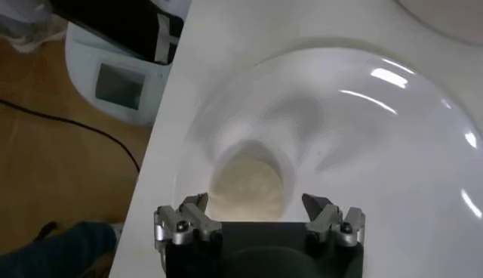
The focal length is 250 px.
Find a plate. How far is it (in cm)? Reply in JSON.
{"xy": [362, 151], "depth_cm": 26.5}
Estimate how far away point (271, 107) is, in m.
0.268
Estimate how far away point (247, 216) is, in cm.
23.2
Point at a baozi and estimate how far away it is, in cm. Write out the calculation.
Position in the image: (248, 188)
Edges: (209, 187), (284, 187)
Apparent size = 284 - 209 = 75 px
Physical size ≈ 7.7 cm
Depth = focal length · physical size / apparent size = 250 · 7.7 / 75 = 25.7 cm
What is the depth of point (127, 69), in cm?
82.9
